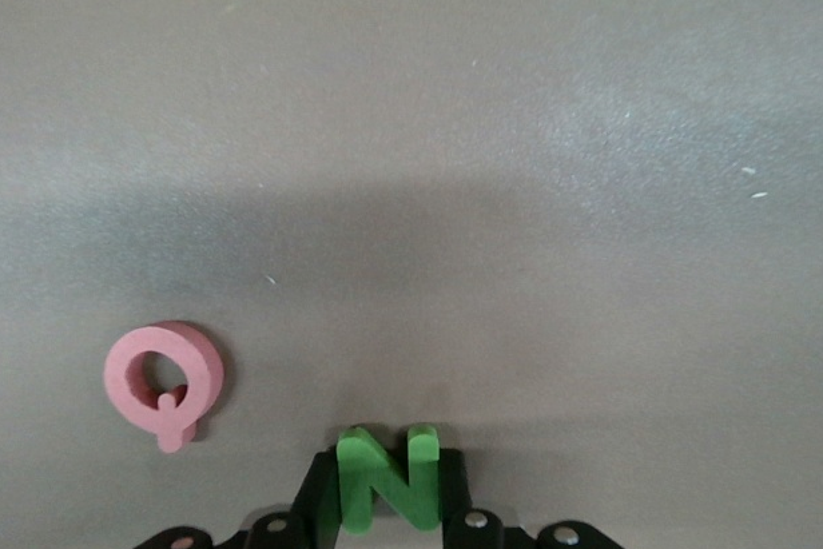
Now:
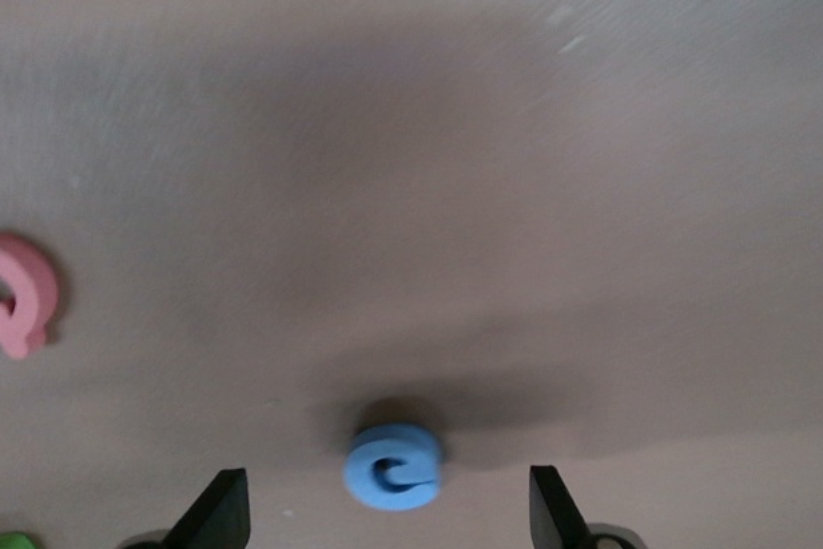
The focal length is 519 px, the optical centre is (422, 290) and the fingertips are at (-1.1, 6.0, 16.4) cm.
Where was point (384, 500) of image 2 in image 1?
out of view
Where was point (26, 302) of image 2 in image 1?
[197, 389]
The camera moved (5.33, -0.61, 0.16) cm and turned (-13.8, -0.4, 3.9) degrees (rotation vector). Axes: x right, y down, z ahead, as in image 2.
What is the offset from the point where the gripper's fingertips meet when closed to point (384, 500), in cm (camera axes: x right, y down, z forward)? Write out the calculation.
In image 1: out of view, so can't triangulate
Depth by eye ≈ 17.1 cm
Right of the camera = (x - centre x) * depth / focal length = (384 - 422) * 17.1 / 519 = -1.3 cm
Down from the camera = (y - centre y) * depth / focal length = (500 - 290) * 17.1 / 519 = 6.9 cm
Offset = (right, down, depth) - fingertips = (-1.3, 6.9, 17.1) - (-1.1, 6.0, 16.4) = (-0.2, 0.9, 0.7) cm
Between the fingers? maybe
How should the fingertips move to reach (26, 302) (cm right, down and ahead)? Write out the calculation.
In image 1: (197, 389)
Lens distortion: small
Without the rotation = (197, 389) rotated by (13.8, 0.4, -3.9) degrees = (209, 277)
Disparity in x = 209 - 26 = 183 px
Pixels from centre = 209 - 422 = -213 px
Depth = (focal length * move right - pixels from centre * move ahead) / disparity = (519 * 5.33 - (-213) * 0.16) / 183 = (2766.27 - (-34.08)) / 183 = 2800.35 / 183 = 15.3 cm
Right of the camera ≈ -11.9 cm
Down from the camera ≈ 0.4 cm
Offset = (right, down, depth) - fingertips = (-11.9, 0.4, 15.3) - (-1.1, 6.0, 16.4) = (-10.8, -5.6, -1.1) cm
Between the fingers? no
